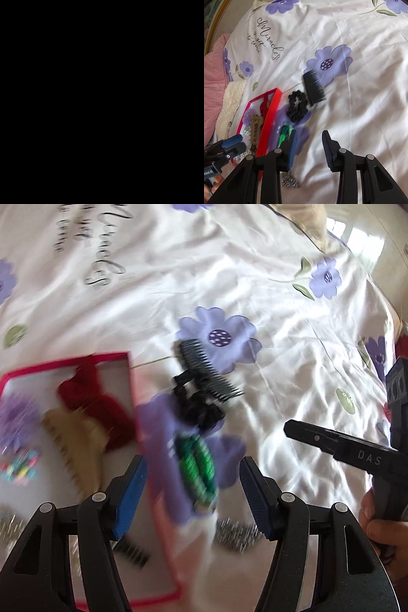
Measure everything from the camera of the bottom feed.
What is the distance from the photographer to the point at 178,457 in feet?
0.673

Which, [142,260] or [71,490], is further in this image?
[142,260]

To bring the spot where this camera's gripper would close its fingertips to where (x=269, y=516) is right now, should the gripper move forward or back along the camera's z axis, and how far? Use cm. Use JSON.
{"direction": "back", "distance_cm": 6.4}

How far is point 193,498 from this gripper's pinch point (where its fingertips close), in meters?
0.077

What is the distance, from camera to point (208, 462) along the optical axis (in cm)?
21.1

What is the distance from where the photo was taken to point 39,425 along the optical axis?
163 millimetres

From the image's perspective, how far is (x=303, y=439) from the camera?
0.550ft

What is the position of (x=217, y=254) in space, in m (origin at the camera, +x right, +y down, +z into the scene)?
(0.035, -0.345, 0.334)

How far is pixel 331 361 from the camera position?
16.04 inches

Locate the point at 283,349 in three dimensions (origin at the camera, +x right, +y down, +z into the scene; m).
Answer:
(0.164, -0.118, 0.361)

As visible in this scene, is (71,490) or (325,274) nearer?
(71,490)

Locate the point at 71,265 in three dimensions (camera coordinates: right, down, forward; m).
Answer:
(-0.260, -0.289, 0.237)

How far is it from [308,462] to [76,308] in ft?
1.504

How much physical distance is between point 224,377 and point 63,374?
24.4cm

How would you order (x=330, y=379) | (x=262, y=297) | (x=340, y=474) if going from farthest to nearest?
(x=262, y=297)
(x=330, y=379)
(x=340, y=474)

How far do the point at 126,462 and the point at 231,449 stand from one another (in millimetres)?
122

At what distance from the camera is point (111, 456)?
0.599 feet

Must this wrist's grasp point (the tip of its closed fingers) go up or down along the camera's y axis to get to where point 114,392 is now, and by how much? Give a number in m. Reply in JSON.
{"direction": "up", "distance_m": 0.056}

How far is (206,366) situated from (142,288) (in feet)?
0.656

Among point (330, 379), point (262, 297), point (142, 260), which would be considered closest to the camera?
point (142, 260)

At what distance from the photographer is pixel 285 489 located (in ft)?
0.681

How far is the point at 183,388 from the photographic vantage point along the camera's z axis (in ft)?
0.816

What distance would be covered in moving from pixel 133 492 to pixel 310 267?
662 mm

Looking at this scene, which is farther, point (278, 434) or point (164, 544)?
point (278, 434)

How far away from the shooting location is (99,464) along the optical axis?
15.1 centimetres

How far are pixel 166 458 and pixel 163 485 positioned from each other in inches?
1.16

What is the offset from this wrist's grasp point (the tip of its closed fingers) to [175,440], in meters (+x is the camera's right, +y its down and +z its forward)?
(-0.025, 0.000, 0.086)
